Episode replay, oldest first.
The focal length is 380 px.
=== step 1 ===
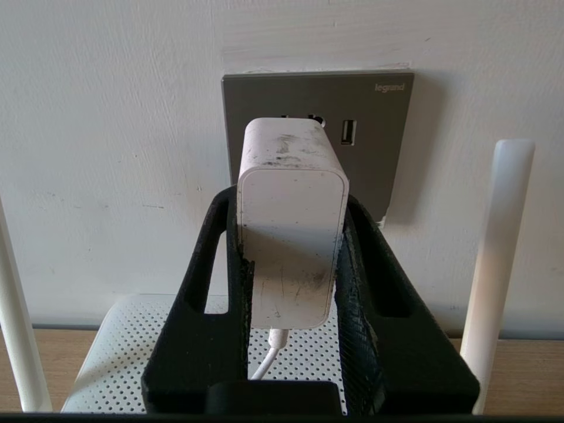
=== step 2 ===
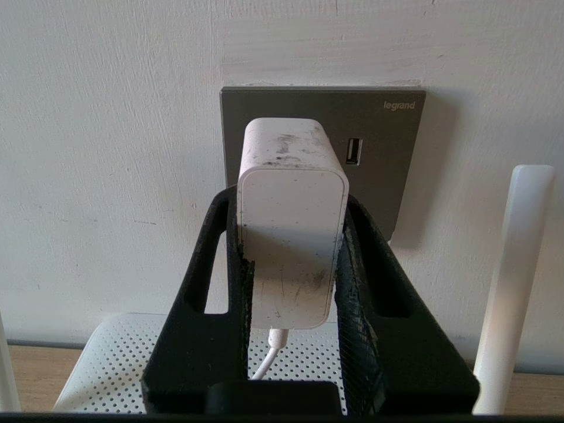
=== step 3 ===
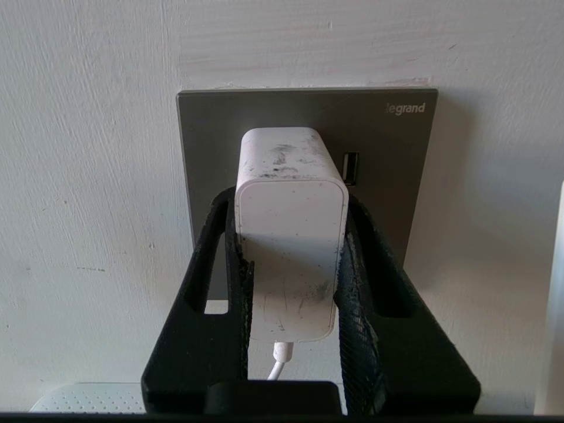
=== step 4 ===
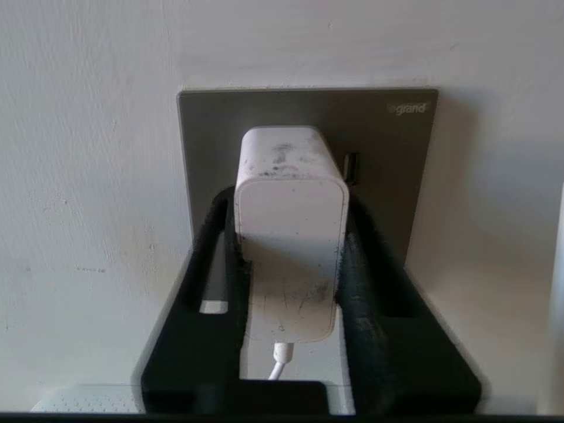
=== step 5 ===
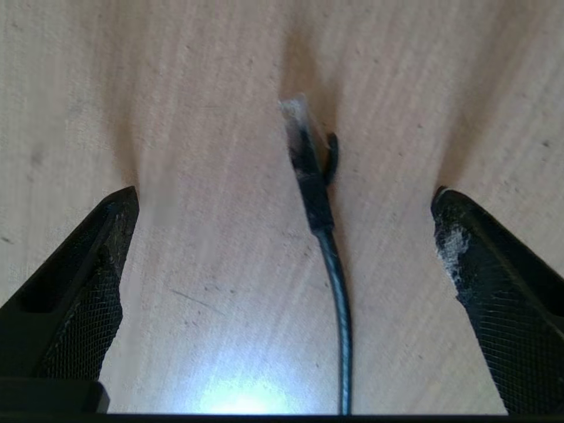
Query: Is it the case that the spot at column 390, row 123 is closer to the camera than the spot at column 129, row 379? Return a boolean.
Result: true
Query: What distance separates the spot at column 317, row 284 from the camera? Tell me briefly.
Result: Roughly 141 millimeters.
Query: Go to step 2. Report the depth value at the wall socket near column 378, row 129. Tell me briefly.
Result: About 177 millimeters.
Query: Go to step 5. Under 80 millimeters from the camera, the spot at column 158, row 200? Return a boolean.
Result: false
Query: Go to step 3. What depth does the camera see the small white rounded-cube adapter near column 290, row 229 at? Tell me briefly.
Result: 107 millimeters or so.
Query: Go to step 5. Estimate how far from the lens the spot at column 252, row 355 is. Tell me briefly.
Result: Maybe 154 millimeters.
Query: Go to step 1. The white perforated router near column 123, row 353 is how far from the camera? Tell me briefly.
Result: It's roughly 232 millimeters from the lens.
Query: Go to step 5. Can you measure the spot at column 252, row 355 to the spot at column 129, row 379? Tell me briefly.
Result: Estimated: 54 millimeters.
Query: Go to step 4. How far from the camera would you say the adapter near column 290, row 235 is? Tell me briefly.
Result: I'd say 106 millimeters.
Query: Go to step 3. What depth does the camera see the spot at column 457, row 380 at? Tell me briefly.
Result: Depth: 68 millimeters.
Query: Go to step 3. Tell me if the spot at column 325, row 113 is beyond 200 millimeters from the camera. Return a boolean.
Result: false
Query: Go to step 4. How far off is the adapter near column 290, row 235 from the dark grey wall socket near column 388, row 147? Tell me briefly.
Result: The distance is about 58 millimeters.
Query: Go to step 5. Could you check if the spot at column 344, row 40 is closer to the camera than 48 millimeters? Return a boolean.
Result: false
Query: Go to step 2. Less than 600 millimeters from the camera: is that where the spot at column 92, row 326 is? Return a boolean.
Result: true
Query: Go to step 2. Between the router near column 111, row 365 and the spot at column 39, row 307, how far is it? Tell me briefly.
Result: I'd say 72 millimeters.
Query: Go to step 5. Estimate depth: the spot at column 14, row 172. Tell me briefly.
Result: Roughly 120 millimeters.
